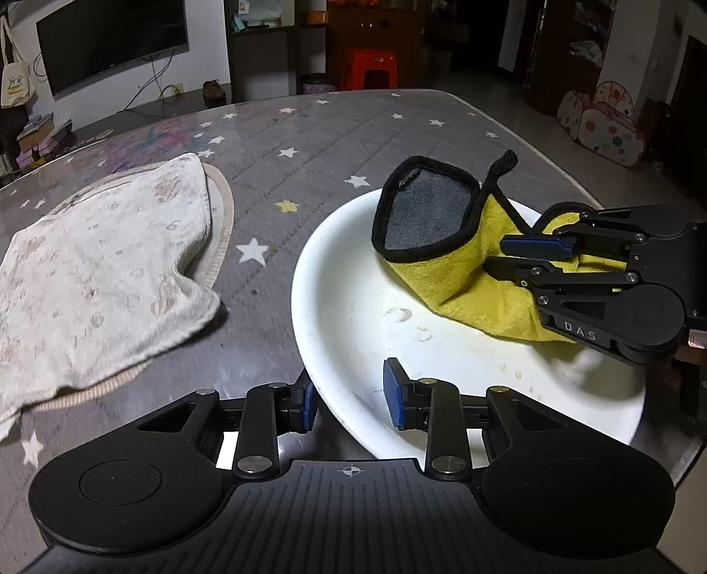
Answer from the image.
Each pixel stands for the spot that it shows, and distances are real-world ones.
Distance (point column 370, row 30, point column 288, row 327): 92.5 in
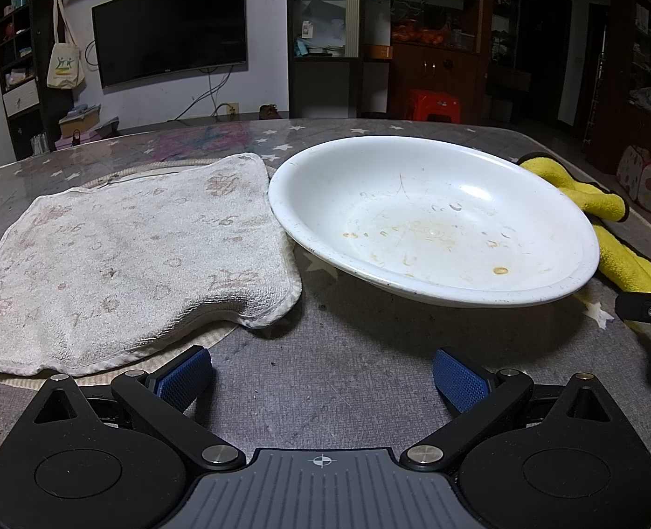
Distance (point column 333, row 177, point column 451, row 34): 98.0 in
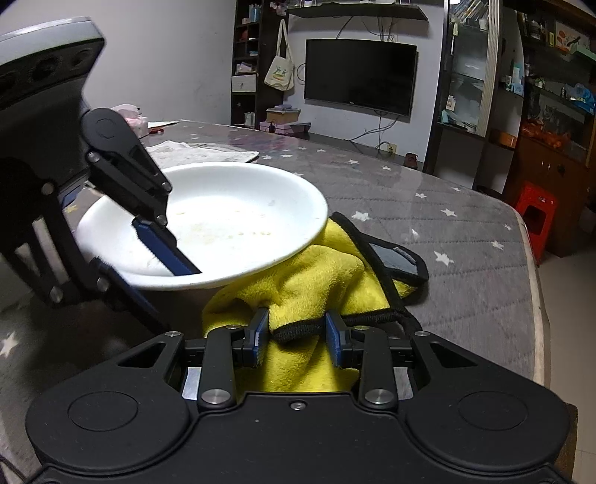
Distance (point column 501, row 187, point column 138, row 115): 89.8 in
